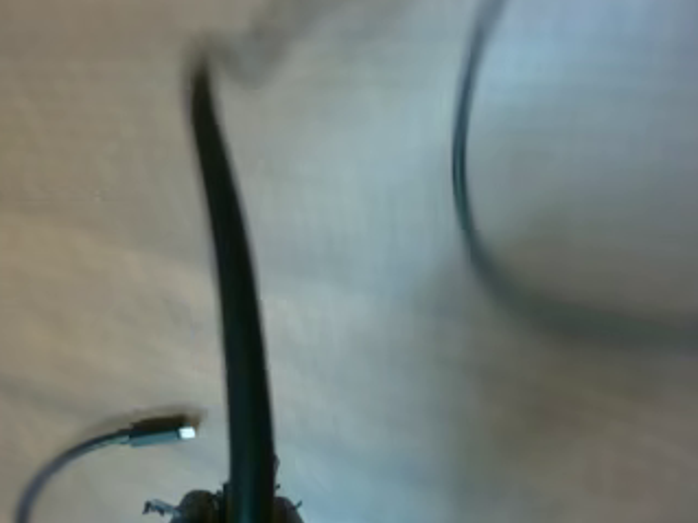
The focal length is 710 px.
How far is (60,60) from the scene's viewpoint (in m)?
0.283

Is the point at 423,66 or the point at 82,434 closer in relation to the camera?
the point at 423,66

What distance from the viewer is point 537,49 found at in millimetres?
248

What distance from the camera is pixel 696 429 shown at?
0.256 metres

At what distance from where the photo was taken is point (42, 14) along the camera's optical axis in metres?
0.282

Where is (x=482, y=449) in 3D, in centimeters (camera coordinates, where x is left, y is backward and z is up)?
(-4.8, -27.1, -7.0)

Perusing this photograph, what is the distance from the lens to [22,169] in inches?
11.59

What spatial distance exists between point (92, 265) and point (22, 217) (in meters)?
0.040

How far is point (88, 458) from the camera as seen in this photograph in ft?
1.013

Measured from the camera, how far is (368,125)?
26.2cm

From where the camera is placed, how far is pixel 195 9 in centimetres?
26.9

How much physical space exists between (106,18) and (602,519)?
26.8 centimetres

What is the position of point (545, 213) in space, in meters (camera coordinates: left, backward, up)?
(-0.066, -0.255, 0.016)

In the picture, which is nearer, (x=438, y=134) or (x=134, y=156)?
(x=438, y=134)

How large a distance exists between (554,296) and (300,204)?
9.7 cm

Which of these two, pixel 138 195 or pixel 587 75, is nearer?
pixel 587 75

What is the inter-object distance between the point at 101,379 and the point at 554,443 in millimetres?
186
